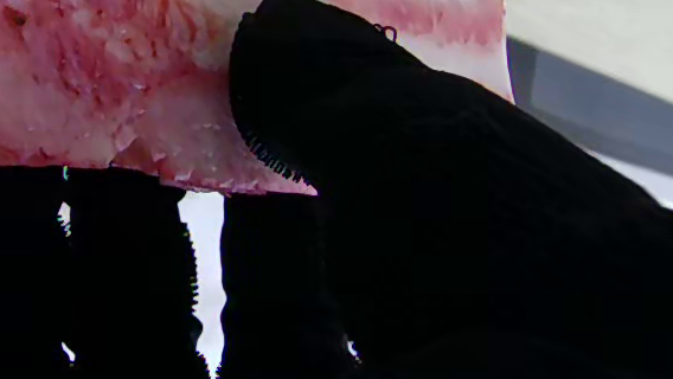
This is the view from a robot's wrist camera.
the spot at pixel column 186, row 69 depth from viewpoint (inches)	3.8
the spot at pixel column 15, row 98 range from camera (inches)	3.1
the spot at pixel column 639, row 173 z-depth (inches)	28.5
